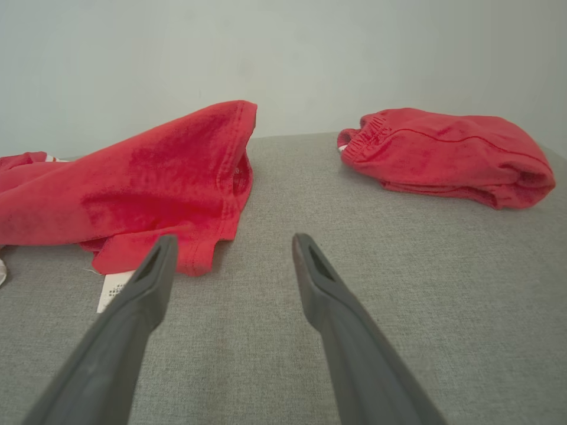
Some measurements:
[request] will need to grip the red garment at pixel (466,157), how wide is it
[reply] approximately 7.1 cm
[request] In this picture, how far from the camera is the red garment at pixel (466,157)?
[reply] approximately 22.3 cm
